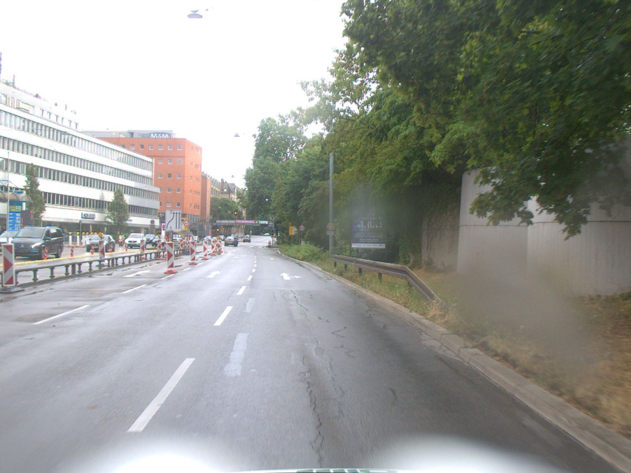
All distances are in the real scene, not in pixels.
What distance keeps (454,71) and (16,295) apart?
12.7 m

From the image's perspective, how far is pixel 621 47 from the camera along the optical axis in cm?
665

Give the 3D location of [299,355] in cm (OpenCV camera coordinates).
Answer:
(-20, 146, 818)

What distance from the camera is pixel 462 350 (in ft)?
28.2

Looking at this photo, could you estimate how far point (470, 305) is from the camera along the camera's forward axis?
1211 centimetres

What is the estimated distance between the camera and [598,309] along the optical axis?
9628 mm

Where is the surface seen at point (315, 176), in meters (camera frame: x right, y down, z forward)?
(0.01, -5.45, 60.53)

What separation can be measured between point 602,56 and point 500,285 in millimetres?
7427

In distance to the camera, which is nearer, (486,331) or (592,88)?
(592,88)

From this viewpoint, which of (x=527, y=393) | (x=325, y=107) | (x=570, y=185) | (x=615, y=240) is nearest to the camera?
(x=527, y=393)

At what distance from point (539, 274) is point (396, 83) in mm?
5352

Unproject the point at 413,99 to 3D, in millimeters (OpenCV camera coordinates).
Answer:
(1641, -2183, 10622)

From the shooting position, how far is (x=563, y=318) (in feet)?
33.9

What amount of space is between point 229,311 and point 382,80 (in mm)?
5451

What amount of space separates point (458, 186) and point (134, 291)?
10766mm

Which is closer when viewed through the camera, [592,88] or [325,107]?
[592,88]

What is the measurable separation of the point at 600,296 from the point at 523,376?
5.66 metres

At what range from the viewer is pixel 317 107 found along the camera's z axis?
913 inches

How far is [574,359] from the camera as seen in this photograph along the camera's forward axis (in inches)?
293

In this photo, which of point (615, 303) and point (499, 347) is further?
point (615, 303)

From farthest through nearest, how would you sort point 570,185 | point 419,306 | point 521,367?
point 419,306
point 570,185
point 521,367

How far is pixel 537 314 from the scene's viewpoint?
1112 centimetres

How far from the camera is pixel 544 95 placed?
8525mm
